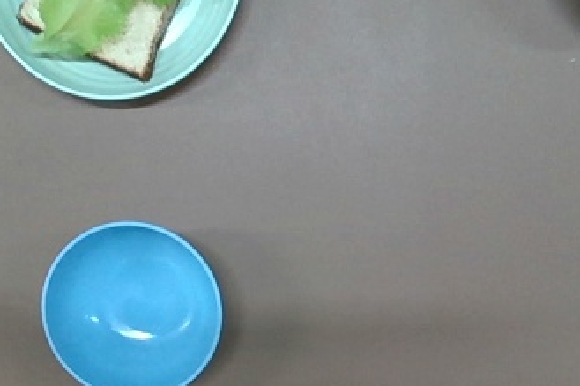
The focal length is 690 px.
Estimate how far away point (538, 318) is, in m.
0.545
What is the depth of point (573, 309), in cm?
54.2
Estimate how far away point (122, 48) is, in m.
0.506
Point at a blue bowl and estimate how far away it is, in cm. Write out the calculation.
Position in the image: (129, 293)
Edges: (41, 311), (221, 311)
Apparent size = 221 - 41 = 180 px
True size ≈ 13.4 cm
Distance = focal length × true size / apparent size = 690 × 13.4 / 180 = 51.4 cm
